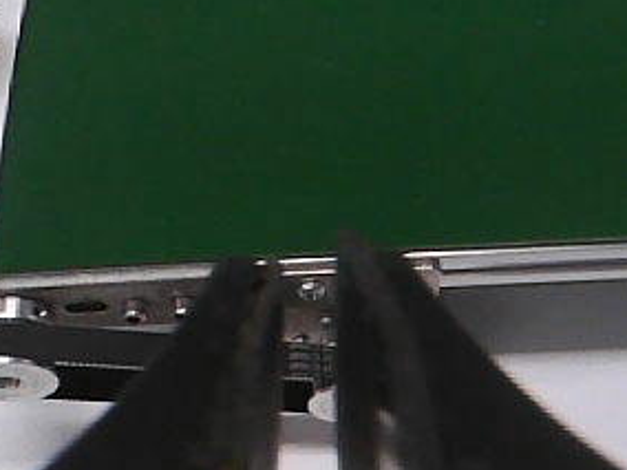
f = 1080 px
Query: Which one is more in the foreground, the surface at 625,263 or the surface at 268,323?
Result: The surface at 268,323
Query: Tell me the distance from the viewpoint to the surface at 597,31.
Result: 34.3 cm
Query: What's the range from the camera to the surface at 431,190?
Result: 31.6 cm
